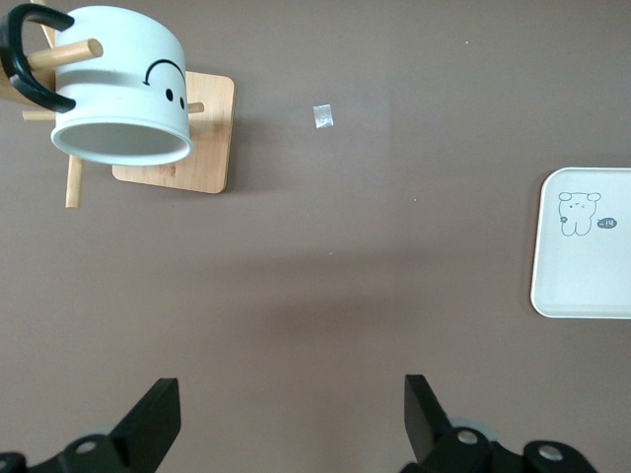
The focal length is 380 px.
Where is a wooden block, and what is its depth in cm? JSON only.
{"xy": [200, 172], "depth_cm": 53.3}
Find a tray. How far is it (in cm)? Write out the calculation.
Location: (582, 273)
Opposite edges: (580, 168), (580, 317)
Span in pixels = 317 - 168 = 149 px
Physical span ~ 22.1 cm
Distance from the camera = focal length * physical span / span in pixels = 380 * 22.1 / 149 = 56.4 cm
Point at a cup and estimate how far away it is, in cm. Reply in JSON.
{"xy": [119, 102], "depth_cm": 24.9}
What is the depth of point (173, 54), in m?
0.281
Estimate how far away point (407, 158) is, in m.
0.537
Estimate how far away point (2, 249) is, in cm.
56.6
